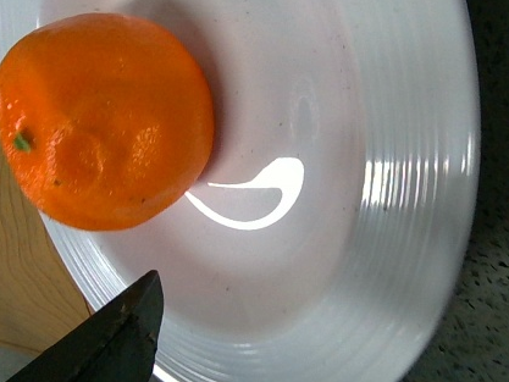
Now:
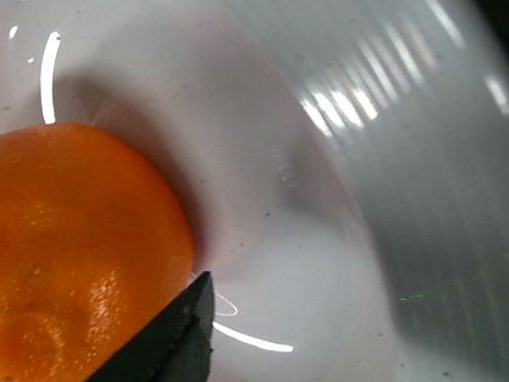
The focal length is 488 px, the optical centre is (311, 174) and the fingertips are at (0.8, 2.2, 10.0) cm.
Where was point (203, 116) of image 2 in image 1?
[254, 39]
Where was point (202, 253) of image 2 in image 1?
[217, 154]
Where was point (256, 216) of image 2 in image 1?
[271, 126]
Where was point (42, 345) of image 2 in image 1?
[89, 166]
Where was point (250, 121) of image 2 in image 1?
[289, 48]
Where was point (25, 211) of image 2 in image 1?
[111, 61]
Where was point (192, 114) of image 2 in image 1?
[246, 36]
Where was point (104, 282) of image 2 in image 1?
[148, 132]
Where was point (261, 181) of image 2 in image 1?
[284, 98]
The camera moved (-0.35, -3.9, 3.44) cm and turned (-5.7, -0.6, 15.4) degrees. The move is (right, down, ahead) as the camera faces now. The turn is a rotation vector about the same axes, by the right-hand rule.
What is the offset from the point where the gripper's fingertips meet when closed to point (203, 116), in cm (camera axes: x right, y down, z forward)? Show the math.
Match in image 1: (254, 39)
Lens distortion: small
Without the rotation = (254, 39) rotated by (5.7, 0.6, -15.4) degrees = (216, 6)
Shift in y = 6 - 116 = -110 px
Pixels from centre = 6 - 174 = -168 px
Depth = (focal length * move down - pixels from centre * move ahead) / shift = (488 * (-3.9) - (-168) * 3.44) / (-110) = (-1903.2 - (-577.92)) / (-110) = -1325.28 / (-110) = 12.0 cm
Right of the camera = (x - centre x) * depth / focal length = (203 - 311) * 12.0 / 488 = -2.7 cm
Down from the camera = (y - centre y) * depth / focal length = (116 - 174) * 12.0 / 488 = -1.4 cm
From the fingertips = (right, down, depth) - fingertips = (-2.7, -1.4, 12.0) - (0.8, 2.2, 10.0) = (-3.5, -3.6, 2.0) cm
Between the fingers? no
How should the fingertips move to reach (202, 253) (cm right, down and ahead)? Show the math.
Match in image 1: (217, 154)
Lens distortion: small
Without the rotation = (217, 154) rotated by (5.7, 0.6, -15.4) degrees = (213, 131)
Shift in y = 131 - 253 = -122 px
Pixels from centre = 131 - 174 = -43 px
Depth = (focal length * move down - pixels from centre * move ahead) / shift = (488 * (-3.9) - (-43) * 3.44) / (-122) = (-1903.2 - (-147.92)) / (-122) = -1755.28 / (-122) = 14.4 cm
Right of the camera = (x - centre x) * depth / focal length = (202 - 311) * 14.4 / 488 = -3.2 cm
Down from the camera = (y - centre y) * depth / focal length = (253 - 174) * 14.4 / 488 = 2.3 cm
From the fingertips = (right, down, depth) - fingertips = (-3.2, 2.3, 14.4) - (0.8, 2.2, 10.0) = (-4.0, 0.1, 4.4) cm
Between the fingers? no
